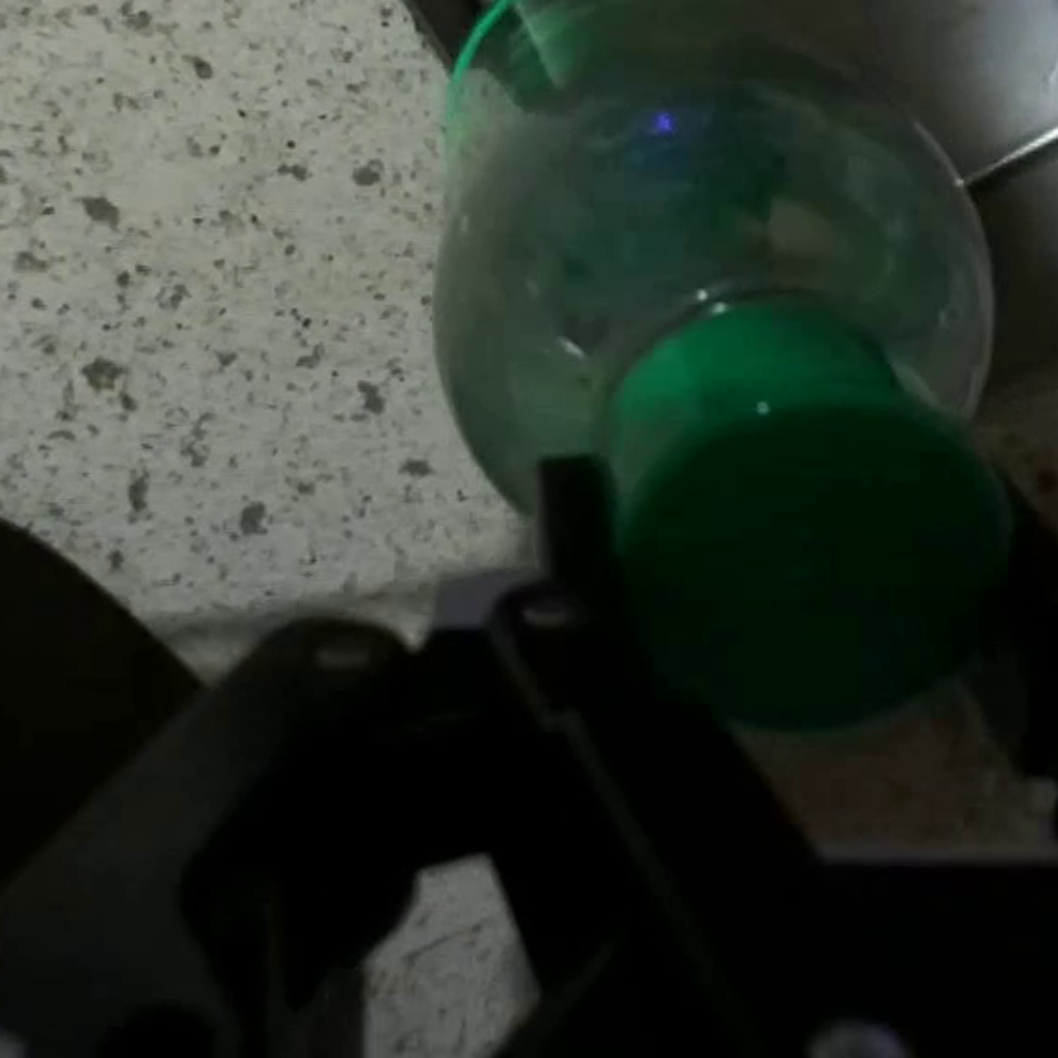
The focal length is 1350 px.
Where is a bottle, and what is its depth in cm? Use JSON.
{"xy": [715, 261], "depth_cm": 17.1}
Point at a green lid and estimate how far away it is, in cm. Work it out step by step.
Location: (813, 497)
Edge pixels: (678, 329), (905, 698)
Size in the image = sqrt((905 - 678)^2 + (698 - 329)^2) = 433 px
Real size: about 4.8 cm
Depth = focal length * real size / size in the image = 1350 * 4.8 / 433 = 15.0 cm
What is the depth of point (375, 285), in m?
0.424
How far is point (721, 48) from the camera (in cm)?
19.8
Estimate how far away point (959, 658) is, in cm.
14.5
